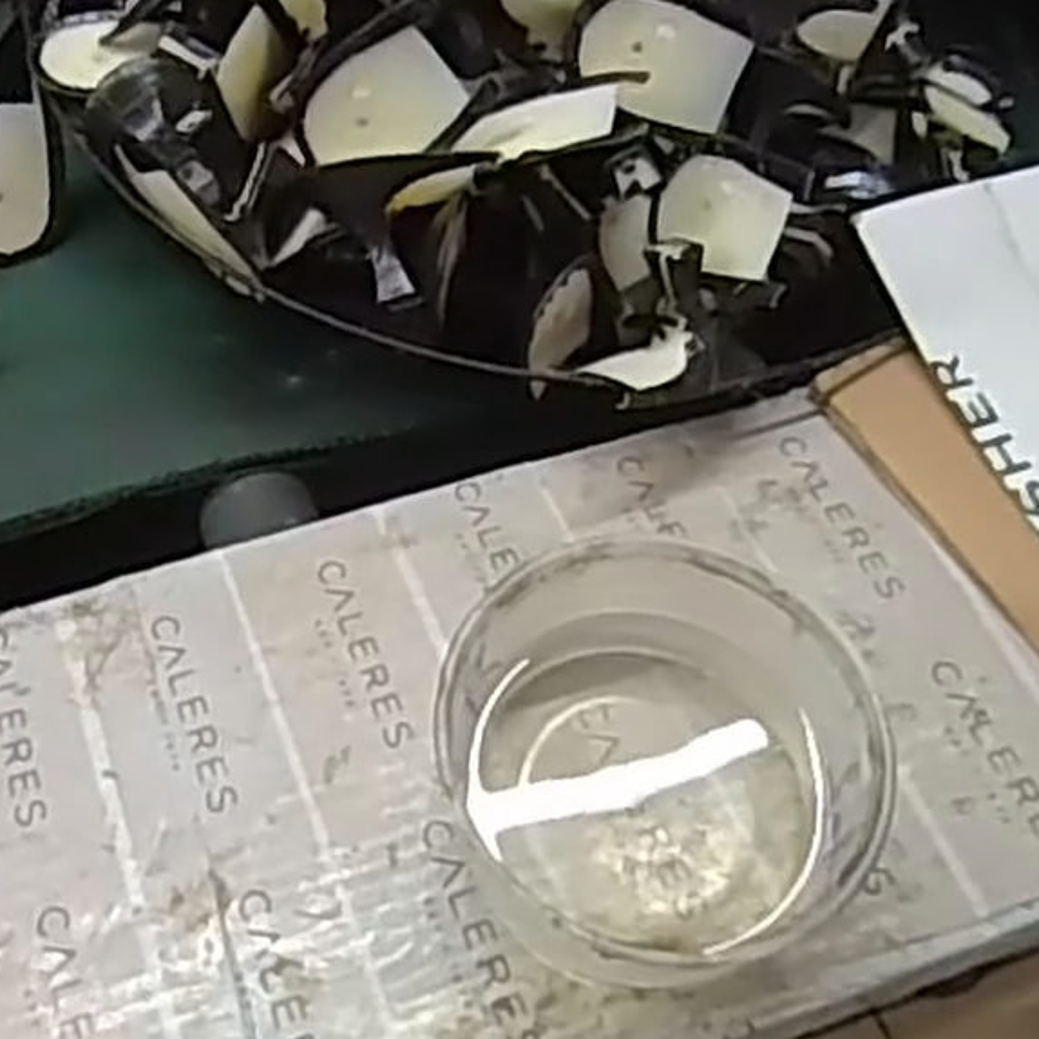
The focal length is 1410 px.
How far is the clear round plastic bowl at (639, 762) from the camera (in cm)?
39.7
